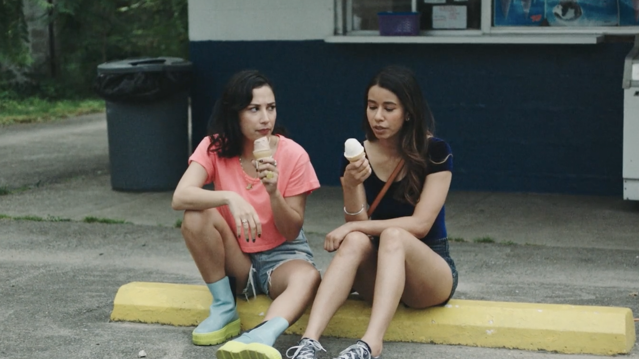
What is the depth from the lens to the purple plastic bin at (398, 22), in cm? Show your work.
Edge pixels: (378, 24), (419, 24)
Real span across the view ≈ 33.3 cm
Span in pixels = 419 - 378 = 41 px
Focal length ≈ 1090 px
Depth = focal length · real span / span in pixels = 1090 · 33.3 / 41 = 885.3 cm
